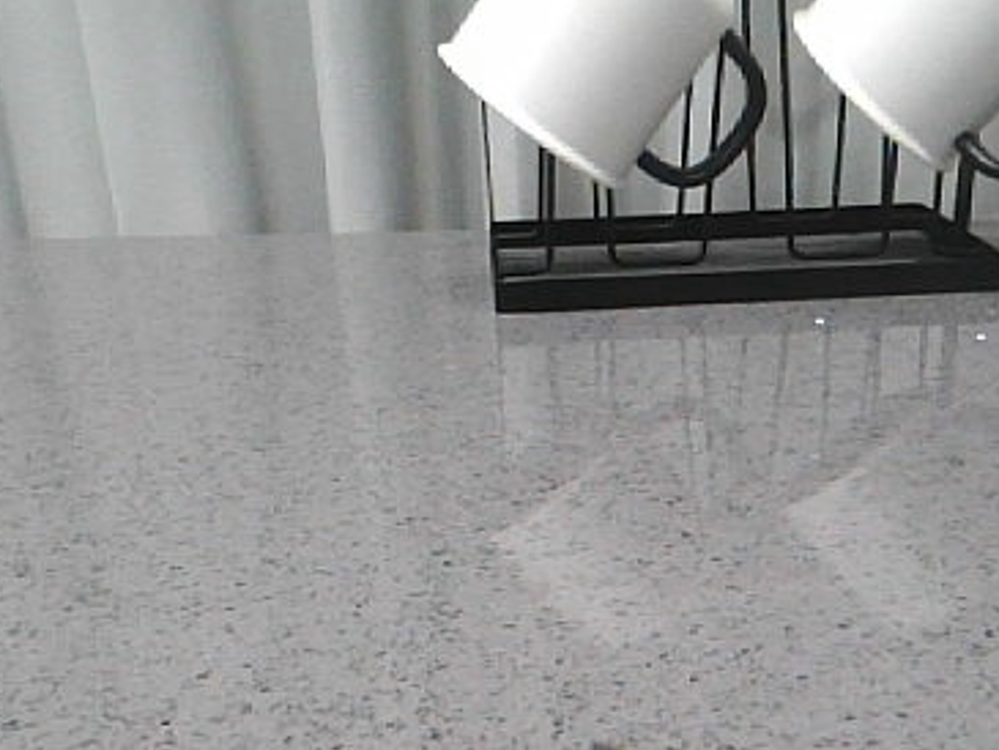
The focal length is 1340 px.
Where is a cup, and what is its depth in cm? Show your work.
Location: (581, 53)
Opposite edges: (463, 79), (762, 79)
Size in the image = 762 - 463 = 299 px
True size ≈ 12.3 cm
Depth = focal length × true size / size in the image = 1340 × 12.3 / 299 = 55.1 cm
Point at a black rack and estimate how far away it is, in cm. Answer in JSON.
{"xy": [855, 264], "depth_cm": 59.6}
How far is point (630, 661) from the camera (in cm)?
30.8
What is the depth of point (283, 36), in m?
0.718
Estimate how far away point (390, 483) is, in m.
0.409
